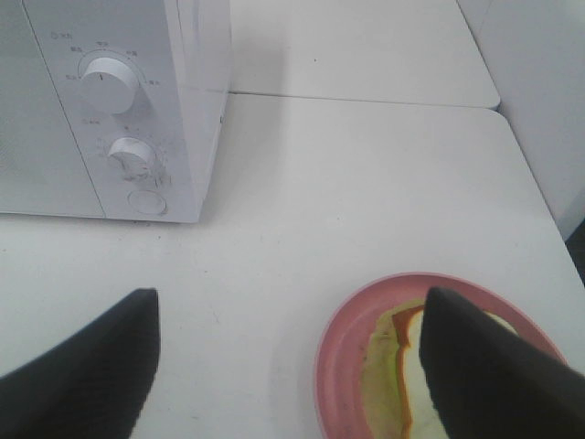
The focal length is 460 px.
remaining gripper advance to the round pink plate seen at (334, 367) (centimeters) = 21
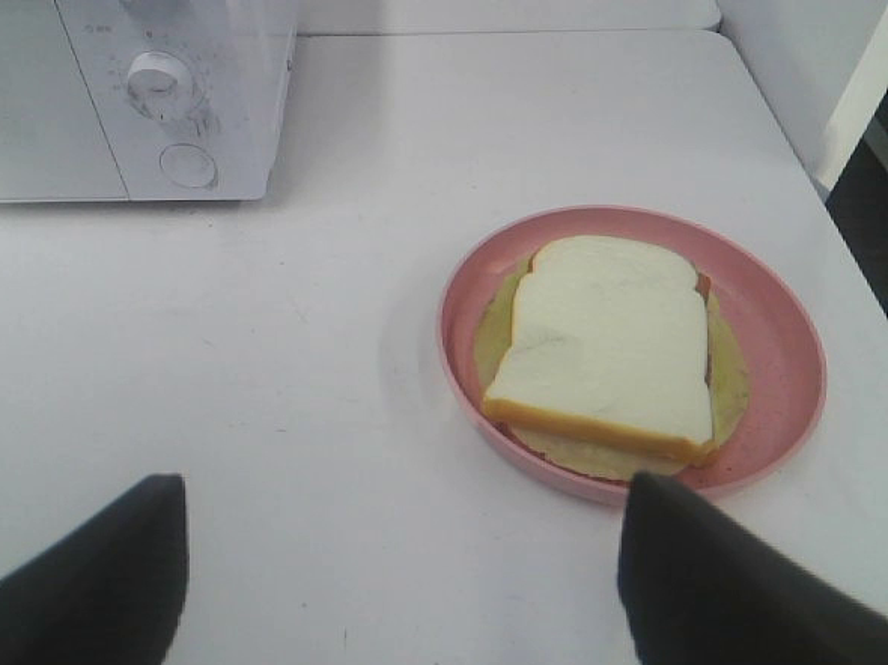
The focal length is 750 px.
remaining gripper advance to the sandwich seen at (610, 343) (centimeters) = 26
